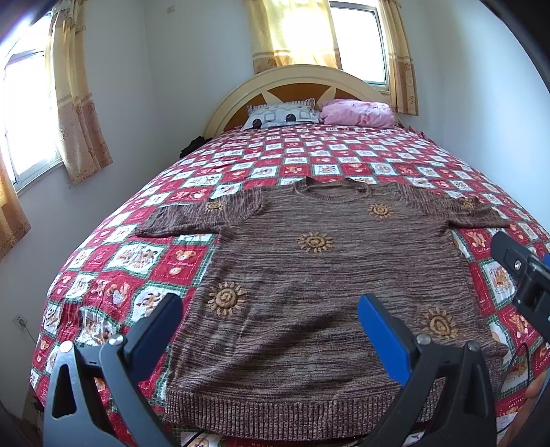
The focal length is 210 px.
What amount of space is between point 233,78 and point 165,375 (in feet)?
7.038

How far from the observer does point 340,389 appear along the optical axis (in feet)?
0.517

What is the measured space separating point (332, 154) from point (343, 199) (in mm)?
382

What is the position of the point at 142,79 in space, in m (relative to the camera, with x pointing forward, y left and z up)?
(1.366, 1.240, 1.531)

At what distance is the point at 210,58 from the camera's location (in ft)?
4.694

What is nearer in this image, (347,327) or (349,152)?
(347,327)

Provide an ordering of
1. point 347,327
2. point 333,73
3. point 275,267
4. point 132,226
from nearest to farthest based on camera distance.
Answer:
1. point 347,327
2. point 275,267
3. point 132,226
4. point 333,73

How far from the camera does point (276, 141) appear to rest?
1.007 metres

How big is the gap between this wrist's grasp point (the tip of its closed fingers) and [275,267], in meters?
0.170

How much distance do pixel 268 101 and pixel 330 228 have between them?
174.7cm

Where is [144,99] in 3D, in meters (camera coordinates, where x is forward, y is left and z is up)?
(1.473, 1.207, 1.320)

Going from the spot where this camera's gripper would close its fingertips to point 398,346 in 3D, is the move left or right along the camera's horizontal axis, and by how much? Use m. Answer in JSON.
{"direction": "right", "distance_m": 0.051}

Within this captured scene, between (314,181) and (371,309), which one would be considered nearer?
(371,309)

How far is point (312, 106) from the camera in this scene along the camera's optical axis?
152.4cm

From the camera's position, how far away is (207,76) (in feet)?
5.091

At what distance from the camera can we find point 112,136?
1187 millimetres

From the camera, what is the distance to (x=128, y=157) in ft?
4.613

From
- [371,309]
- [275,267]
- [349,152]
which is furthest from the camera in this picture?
[349,152]

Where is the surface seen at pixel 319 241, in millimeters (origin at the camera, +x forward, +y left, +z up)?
(332, -82, -12)

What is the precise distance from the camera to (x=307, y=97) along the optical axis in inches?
61.40

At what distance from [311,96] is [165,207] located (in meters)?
1.673

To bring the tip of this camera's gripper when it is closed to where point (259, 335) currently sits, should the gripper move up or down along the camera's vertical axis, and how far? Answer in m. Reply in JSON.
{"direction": "down", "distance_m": 0.079}

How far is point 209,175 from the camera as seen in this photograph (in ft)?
2.298

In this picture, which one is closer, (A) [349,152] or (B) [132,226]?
(B) [132,226]

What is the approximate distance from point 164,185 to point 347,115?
131.7 centimetres

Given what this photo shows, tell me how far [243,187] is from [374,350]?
0.496 m

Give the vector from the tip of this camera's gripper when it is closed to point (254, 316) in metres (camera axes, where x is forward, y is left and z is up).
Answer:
(0.108, 0.016, -0.064)
